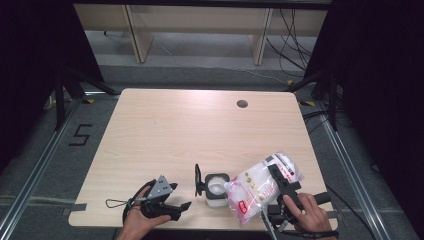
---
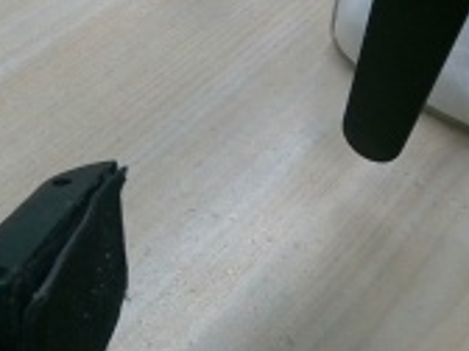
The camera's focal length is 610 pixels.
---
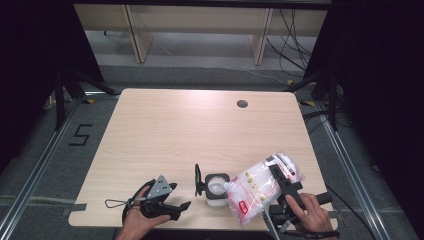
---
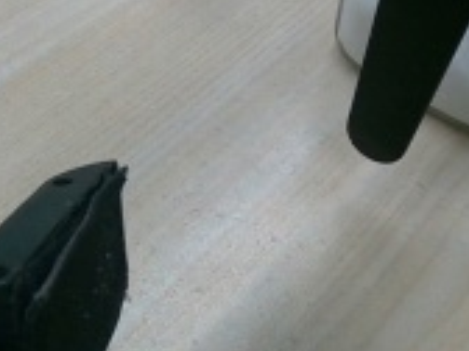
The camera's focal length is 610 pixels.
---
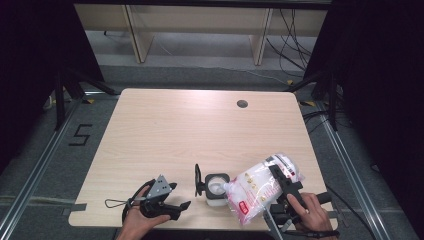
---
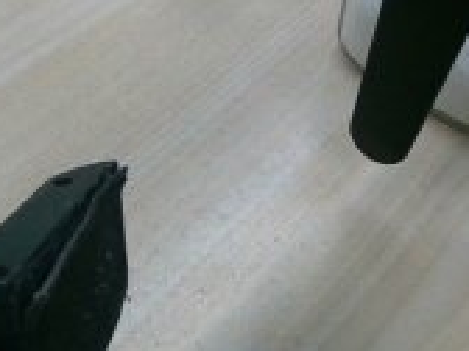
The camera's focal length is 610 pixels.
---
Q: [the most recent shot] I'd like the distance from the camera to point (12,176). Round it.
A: 6 in
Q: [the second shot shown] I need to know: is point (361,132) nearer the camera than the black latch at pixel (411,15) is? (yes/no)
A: No
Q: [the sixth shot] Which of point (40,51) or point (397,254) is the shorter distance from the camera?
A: Point (397,254)
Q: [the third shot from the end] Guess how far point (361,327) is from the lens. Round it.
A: 5 in
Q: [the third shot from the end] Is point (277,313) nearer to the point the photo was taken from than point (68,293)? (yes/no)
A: No
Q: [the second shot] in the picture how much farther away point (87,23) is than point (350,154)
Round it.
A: 1 in
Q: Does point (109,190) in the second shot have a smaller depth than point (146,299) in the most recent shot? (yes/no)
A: Yes
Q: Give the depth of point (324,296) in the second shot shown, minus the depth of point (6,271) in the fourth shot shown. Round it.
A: 3 in
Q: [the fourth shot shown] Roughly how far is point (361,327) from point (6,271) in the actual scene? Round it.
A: 4 in
